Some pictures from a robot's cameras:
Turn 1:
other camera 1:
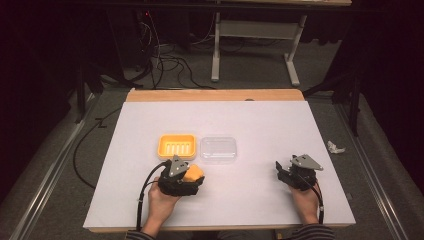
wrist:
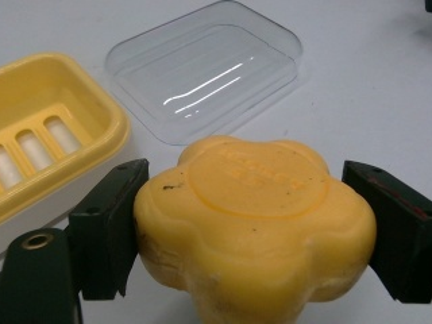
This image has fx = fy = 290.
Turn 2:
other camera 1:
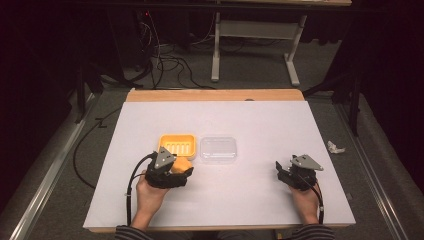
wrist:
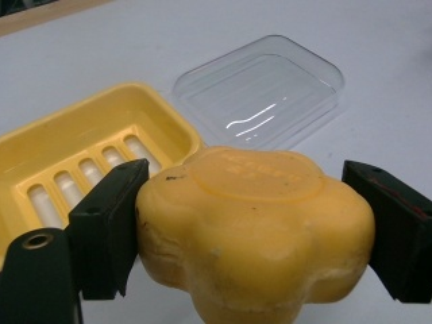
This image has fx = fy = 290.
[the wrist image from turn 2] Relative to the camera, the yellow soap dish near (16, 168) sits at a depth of nineteen centimetres.
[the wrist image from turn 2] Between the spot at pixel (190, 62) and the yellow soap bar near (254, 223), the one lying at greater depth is the spot at pixel (190, 62).
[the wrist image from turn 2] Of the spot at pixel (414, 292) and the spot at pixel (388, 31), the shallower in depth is the spot at pixel (414, 292).
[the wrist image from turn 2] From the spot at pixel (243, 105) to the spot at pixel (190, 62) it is eight centimetres.
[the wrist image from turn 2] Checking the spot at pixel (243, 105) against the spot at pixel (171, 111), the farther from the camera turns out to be the spot at pixel (243, 105).
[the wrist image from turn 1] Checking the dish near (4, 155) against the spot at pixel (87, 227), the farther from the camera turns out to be the dish near (4, 155).
